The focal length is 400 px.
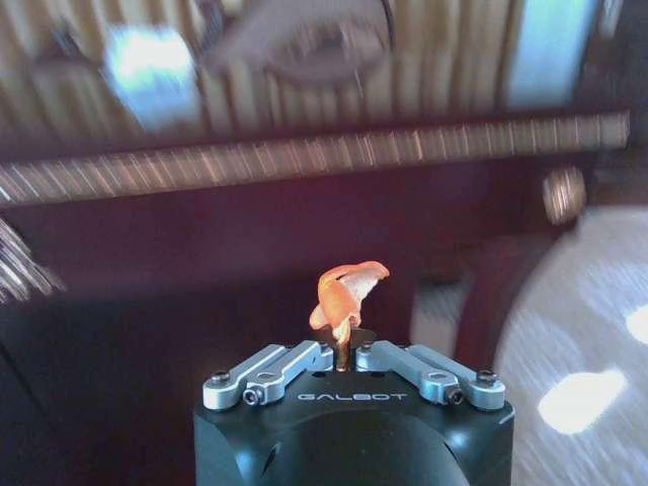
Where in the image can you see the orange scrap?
[344,295]

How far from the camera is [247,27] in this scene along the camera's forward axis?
1446 millimetres
